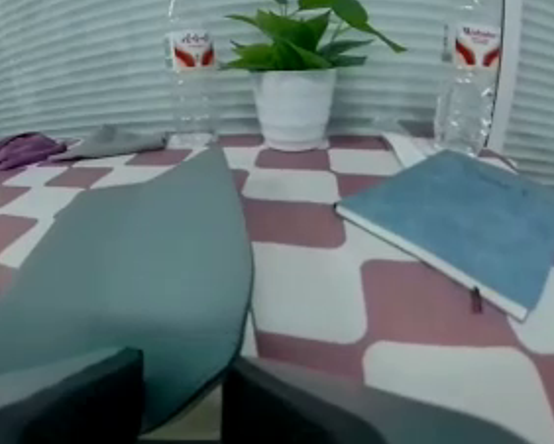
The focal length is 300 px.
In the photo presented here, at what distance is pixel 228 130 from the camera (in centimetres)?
45.3

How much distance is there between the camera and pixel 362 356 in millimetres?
143

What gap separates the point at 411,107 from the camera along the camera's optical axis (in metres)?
0.46

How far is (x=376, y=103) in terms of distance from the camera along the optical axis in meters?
0.46

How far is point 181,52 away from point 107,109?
0.24 meters

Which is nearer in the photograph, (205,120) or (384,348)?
(384,348)

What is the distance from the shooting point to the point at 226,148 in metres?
0.40

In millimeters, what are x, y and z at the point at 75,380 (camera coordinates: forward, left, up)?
(67, 55, -48)

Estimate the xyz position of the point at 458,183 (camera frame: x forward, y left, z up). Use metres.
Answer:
(0.282, -0.175, 0.034)

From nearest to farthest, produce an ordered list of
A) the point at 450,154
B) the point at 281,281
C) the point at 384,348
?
1. the point at 384,348
2. the point at 281,281
3. the point at 450,154

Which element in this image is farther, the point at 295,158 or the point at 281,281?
the point at 295,158

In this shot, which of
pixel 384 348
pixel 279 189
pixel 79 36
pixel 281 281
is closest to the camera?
pixel 384 348

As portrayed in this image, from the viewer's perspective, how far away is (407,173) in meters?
0.30

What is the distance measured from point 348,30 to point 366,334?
0.39 meters

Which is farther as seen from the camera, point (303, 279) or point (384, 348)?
point (303, 279)

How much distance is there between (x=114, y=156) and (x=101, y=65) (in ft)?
0.67

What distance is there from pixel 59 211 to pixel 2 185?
181 millimetres

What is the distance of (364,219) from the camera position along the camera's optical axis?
9.10 inches

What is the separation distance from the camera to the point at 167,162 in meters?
0.35

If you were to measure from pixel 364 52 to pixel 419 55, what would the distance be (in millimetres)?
87

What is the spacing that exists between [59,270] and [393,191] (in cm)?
26.4

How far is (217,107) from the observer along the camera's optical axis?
0.40 metres

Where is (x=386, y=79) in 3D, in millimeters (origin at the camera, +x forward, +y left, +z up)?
(444, -177, 213)
